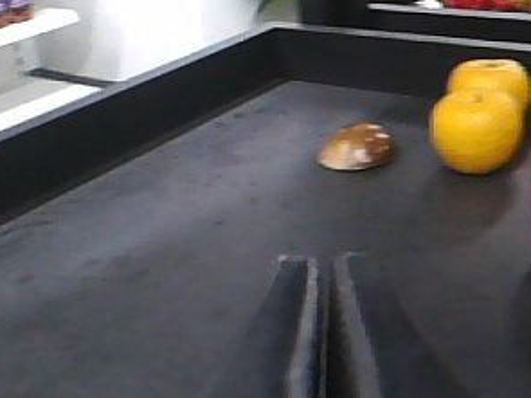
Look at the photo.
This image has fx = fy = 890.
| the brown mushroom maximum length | 7.3 cm |
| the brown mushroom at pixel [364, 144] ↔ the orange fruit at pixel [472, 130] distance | 11.8 cm |
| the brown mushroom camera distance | 86.7 cm |
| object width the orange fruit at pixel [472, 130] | 8.3 cm |
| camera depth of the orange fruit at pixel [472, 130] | 79.5 cm |
